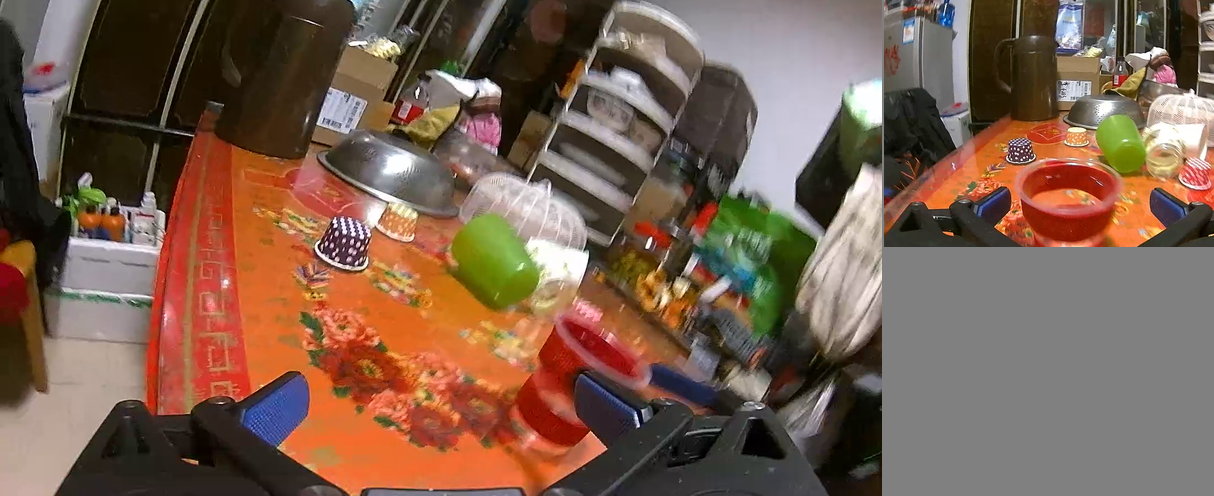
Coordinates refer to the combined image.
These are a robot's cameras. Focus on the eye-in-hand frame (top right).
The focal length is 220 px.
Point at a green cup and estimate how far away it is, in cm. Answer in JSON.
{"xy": [1120, 143], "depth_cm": 29.8}
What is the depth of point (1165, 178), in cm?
29.9
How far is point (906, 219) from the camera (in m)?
0.064
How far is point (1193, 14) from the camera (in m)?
1.105
